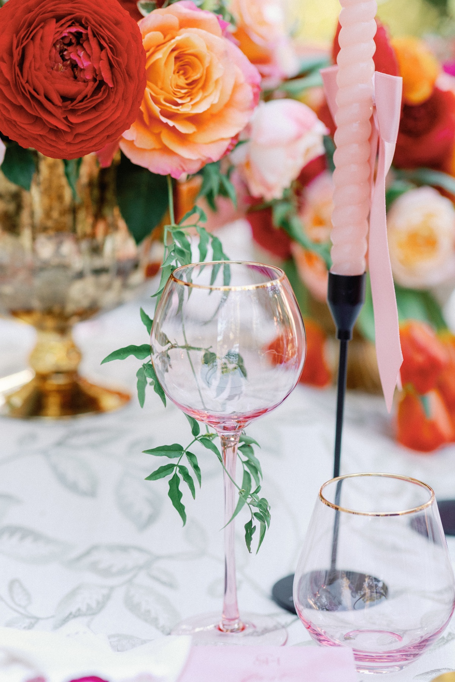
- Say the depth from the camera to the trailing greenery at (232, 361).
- 0.612 m
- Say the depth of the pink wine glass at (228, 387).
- 0.616 m
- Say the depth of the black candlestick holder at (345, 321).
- 0.707 m
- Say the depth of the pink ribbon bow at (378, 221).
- 0.670 m
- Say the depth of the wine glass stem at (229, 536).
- 0.673 m
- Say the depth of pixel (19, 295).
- 0.916 m
